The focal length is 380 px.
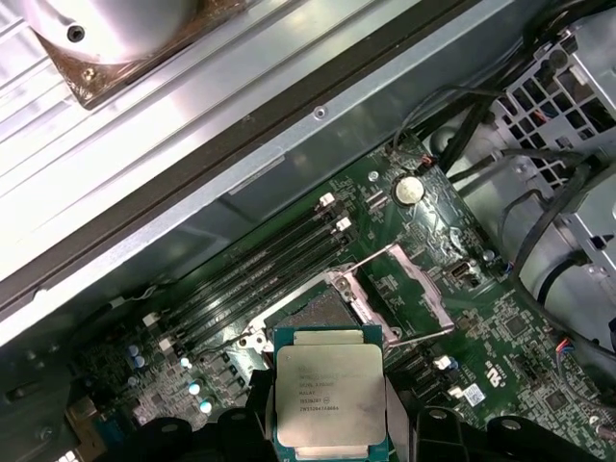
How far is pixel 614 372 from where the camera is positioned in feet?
0.91

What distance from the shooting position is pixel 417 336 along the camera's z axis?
27.0cm

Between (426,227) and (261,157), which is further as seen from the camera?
(426,227)

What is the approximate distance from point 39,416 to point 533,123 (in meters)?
0.35

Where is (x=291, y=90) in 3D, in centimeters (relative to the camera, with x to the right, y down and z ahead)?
(-0.6, -5.0, 13.2)

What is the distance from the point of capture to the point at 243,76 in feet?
1.00

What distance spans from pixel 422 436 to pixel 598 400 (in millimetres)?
254

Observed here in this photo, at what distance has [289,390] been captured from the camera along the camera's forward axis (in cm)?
14.6

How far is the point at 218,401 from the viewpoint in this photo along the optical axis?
27.1 centimetres

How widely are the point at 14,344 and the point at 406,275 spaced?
0.770ft

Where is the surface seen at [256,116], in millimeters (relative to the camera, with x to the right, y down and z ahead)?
(-18, -41, 132)

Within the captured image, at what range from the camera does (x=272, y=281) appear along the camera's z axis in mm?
276

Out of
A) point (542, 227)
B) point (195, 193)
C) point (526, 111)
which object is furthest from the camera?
point (526, 111)

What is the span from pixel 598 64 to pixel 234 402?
303 mm

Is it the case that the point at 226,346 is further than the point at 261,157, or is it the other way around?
the point at 226,346

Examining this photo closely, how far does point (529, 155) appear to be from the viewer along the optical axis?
275mm

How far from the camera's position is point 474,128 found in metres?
0.29
